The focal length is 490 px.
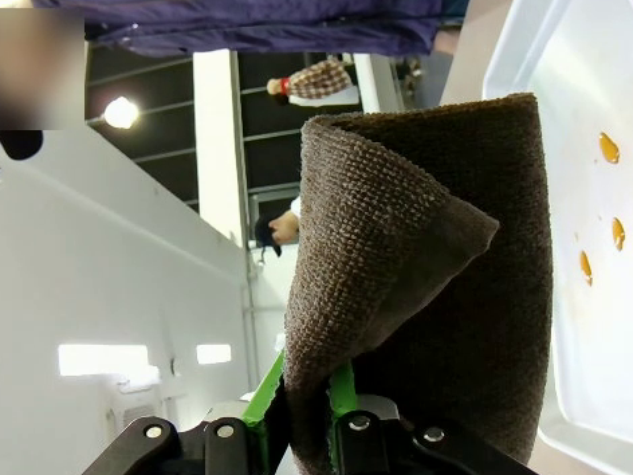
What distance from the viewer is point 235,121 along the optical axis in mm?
6002

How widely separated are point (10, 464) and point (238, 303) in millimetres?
4074

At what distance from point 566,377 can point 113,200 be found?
3253 mm

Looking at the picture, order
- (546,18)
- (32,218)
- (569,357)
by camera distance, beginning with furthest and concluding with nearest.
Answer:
(32,218)
(569,357)
(546,18)

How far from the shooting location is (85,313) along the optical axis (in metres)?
2.632

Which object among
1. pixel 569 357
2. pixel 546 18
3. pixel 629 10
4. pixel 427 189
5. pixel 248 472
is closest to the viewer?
pixel 248 472

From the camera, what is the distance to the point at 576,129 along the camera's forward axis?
1.091 ft

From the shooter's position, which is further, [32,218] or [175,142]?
[175,142]

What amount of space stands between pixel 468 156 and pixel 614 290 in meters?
0.258

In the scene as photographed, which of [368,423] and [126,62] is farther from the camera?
[126,62]

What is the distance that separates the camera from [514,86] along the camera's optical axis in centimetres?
44.0

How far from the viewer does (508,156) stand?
121 millimetres

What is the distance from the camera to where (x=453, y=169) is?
0.121 meters

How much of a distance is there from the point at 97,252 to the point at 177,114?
11.175ft

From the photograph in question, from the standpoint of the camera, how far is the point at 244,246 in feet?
20.022

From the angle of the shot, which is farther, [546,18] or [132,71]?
[132,71]

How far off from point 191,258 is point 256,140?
230.4 cm

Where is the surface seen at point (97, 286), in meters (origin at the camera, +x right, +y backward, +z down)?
(-1.355, -2.823, 0.311)

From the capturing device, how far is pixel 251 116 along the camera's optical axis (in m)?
6.210

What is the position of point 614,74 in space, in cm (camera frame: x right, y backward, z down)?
(19.1, -25.9, -10.1)

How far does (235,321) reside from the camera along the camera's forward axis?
216.83 inches

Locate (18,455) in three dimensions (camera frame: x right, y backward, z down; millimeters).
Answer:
(-1353, -1798, 1018)

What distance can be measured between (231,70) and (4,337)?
4.904 meters
